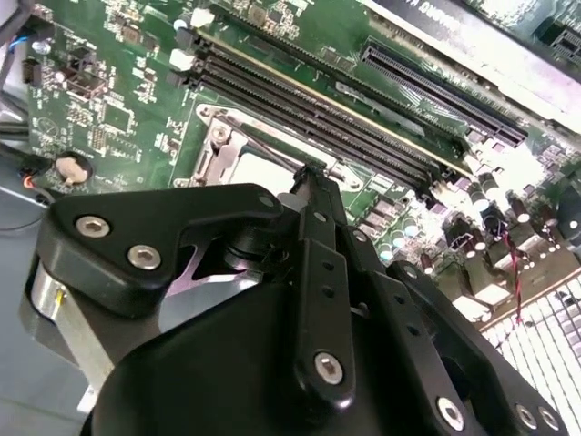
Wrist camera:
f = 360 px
1. Distance of pixel (196,112) from the lens? I need it in millimeters. Roughly is fine.
199
2. please estimate depth for pixel (100,43)
I need it in millimeters. Roughly is fine.
180
3. nearer the camera? pixel (138,217) or pixel (76,35)
pixel (138,217)
4. For pixel (20,379) and pixel (359,106), whose distance to the camera is larger?
pixel (20,379)
5. Give me the range from the camera to pixel (523,70). I need it in millimeters. Roughly is fine.
100
6. Tell me how far it is between pixel (20,379) and pixel (138,217). I need it in millimeters. Roughly is fine.
168
